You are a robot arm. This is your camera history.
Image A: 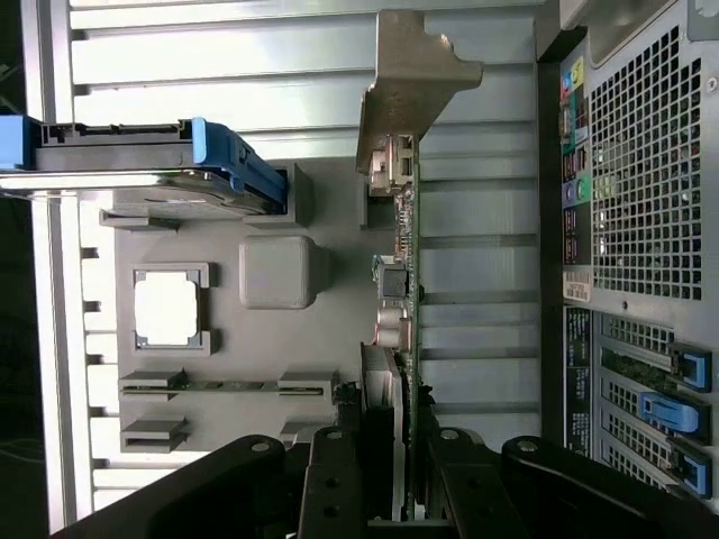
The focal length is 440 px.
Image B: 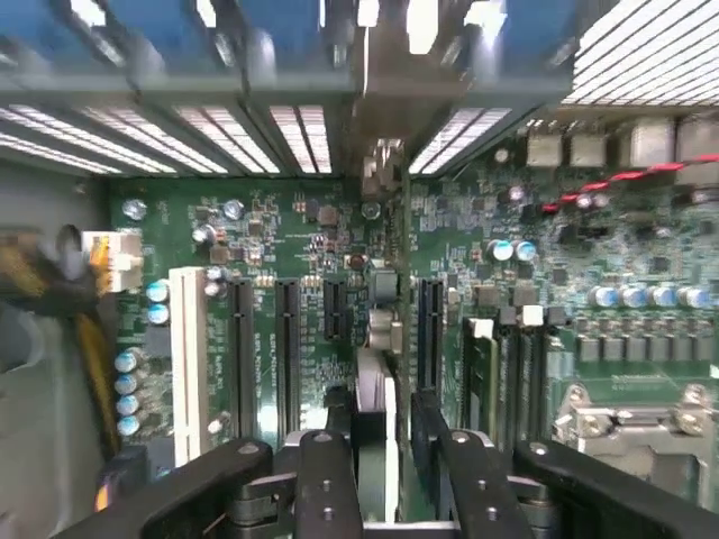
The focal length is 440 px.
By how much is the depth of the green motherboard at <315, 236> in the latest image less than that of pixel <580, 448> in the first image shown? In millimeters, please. 106
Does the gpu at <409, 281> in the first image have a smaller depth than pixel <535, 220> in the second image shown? Yes.
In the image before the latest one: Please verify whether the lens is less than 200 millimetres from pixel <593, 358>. No.
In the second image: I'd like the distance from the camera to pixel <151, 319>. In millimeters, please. 184
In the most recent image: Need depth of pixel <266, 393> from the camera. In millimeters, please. 192
